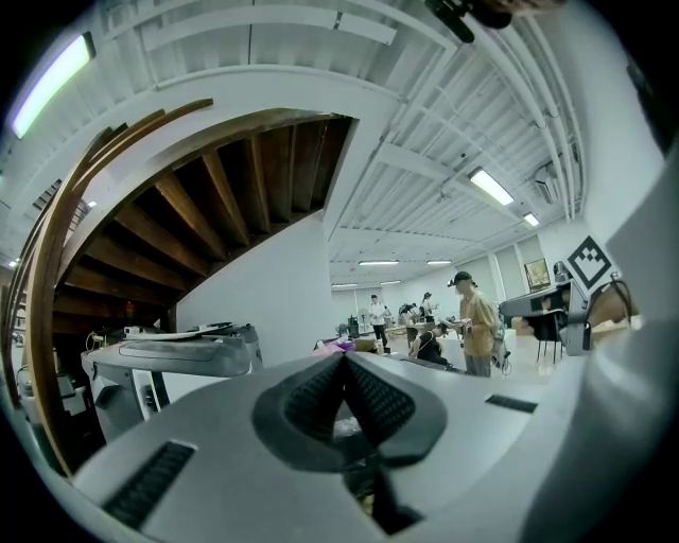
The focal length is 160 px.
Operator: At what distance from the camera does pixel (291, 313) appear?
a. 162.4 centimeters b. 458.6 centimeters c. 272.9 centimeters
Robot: a. 162.4 centimeters
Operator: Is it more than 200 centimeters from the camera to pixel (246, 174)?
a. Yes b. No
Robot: b. No
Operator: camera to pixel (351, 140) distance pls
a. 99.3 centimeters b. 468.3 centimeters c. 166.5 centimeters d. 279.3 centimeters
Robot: a. 99.3 centimeters
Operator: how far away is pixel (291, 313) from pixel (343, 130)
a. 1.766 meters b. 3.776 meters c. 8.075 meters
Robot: a. 1.766 meters
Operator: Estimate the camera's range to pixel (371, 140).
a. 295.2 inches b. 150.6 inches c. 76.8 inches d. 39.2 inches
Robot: d. 39.2 inches
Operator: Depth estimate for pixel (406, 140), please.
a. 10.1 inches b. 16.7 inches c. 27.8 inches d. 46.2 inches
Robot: d. 46.2 inches
